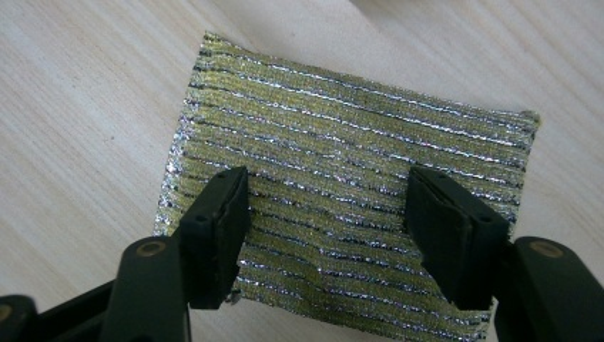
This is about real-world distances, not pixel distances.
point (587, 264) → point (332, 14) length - 14 cm
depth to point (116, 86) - 12 cm
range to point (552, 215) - 12 cm
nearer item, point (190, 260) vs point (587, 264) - point (190, 260)
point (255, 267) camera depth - 11 cm
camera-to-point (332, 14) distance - 12 cm
